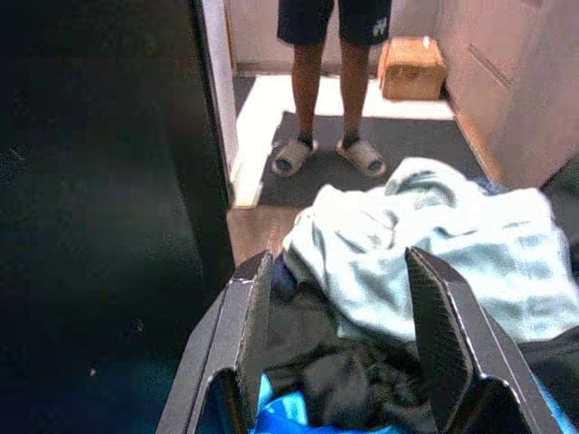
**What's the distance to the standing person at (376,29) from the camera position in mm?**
1169

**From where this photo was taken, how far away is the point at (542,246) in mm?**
237

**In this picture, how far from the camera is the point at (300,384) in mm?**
252

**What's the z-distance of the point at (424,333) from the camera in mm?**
94

